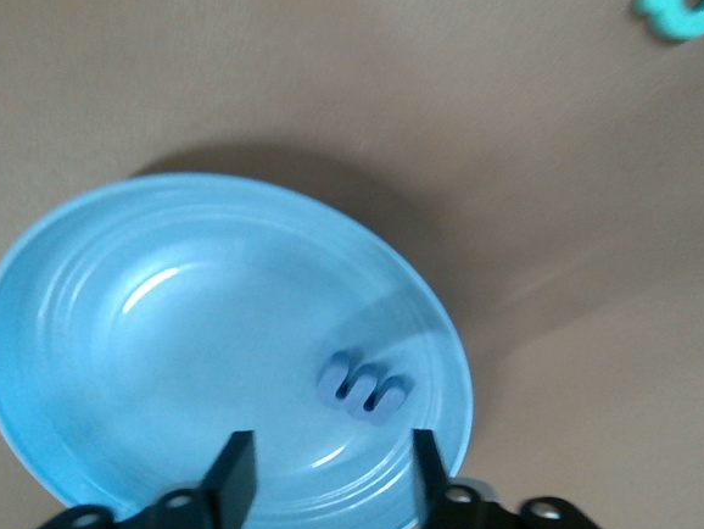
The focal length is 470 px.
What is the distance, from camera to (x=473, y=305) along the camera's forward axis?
7.50 inches

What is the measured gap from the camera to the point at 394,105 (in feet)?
0.532

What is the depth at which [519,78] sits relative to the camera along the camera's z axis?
15.6cm

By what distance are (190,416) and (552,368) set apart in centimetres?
16.4

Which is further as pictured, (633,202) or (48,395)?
(48,395)

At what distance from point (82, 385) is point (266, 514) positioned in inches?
4.29

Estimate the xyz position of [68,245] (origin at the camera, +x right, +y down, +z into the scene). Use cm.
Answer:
(-10.6, -0.7, 17.9)

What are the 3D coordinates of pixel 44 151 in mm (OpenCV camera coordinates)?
(-114, -42, 177)

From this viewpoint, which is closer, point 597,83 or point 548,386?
point 597,83

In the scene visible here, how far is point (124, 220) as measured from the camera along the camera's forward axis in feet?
0.574

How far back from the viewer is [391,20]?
15.2 cm

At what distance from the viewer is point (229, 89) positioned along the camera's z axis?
163mm

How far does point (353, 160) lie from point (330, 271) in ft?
0.140

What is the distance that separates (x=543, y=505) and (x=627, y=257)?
11.3cm

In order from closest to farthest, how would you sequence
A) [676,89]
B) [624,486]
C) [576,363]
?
[676,89], [576,363], [624,486]

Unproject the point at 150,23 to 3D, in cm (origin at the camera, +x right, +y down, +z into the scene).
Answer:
(-6.6, -7.9, 15.7)

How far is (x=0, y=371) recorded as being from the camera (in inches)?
7.53

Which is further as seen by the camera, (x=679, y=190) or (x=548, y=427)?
(x=548, y=427)

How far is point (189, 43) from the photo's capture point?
15.9 cm

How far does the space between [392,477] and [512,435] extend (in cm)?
5.9

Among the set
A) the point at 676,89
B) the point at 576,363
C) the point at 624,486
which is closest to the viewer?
the point at 676,89

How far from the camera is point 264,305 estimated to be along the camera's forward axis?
0.191 meters

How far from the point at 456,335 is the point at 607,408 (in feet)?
0.313
